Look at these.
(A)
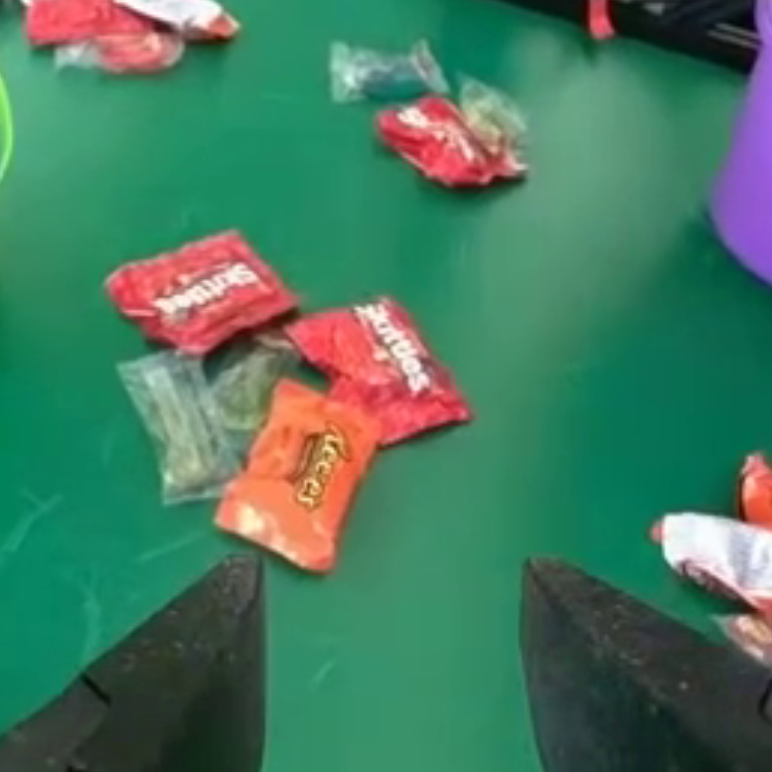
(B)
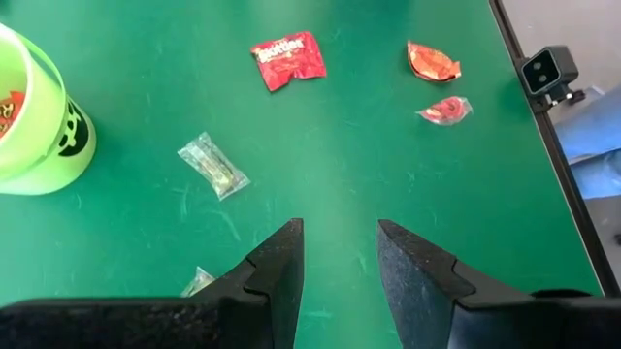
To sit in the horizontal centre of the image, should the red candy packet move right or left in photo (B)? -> Left.
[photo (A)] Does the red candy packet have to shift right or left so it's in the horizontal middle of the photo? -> Right.
